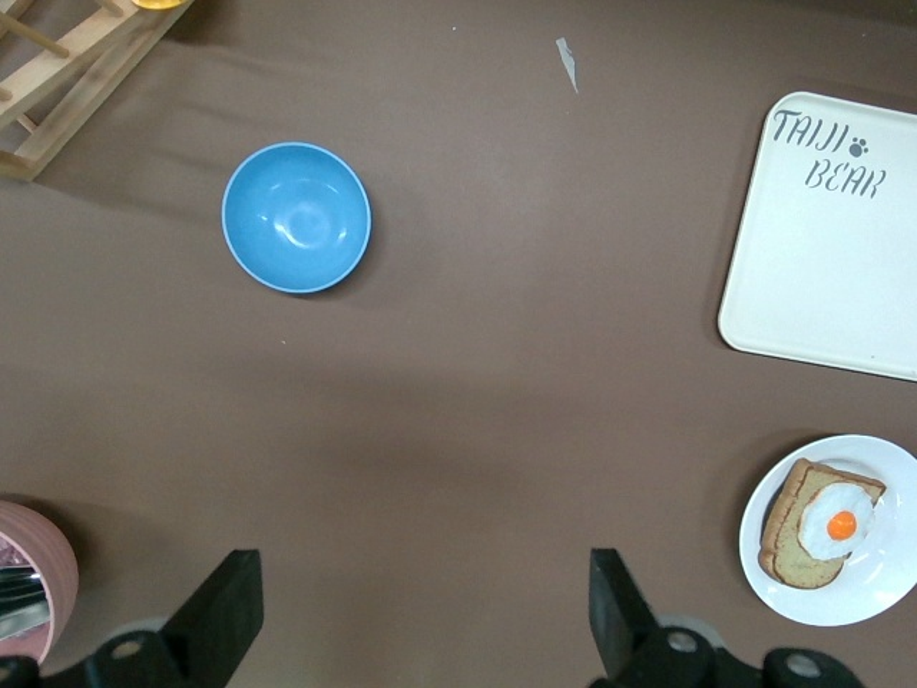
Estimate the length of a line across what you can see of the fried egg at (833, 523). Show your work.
True size ≈ 8.7 cm
Edges: (807, 550), (866, 491)
Size in pixels = √((866 − 807)² + (550 − 491)²) = 83 px
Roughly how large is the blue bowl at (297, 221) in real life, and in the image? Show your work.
True size ≈ 13.7 cm
Edges: (296, 142), (296, 293)
Size in pixels = 293 − 142 = 151 px
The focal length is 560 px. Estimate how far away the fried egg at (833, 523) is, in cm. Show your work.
Depth = focal length × true size ÷ size in pixels = 560 × 8.7 ÷ 83 = 58.7 cm
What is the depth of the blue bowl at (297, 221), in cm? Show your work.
Depth = focal length × true size ÷ size in pixels = 560 × 13.7 ÷ 151 = 50.8 cm
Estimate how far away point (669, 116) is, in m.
0.551
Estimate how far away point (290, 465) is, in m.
0.587
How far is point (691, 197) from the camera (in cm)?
56.4
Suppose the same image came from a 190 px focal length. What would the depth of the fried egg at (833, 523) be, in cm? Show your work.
Depth = focal length × true size ÷ size in pixels = 190 × 8.7 ÷ 83 = 19.9 cm
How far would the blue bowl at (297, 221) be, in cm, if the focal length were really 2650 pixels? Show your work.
Depth = focal length × true size ÷ size in pixels = 2650 × 13.7 ÷ 151 = 240.4 cm
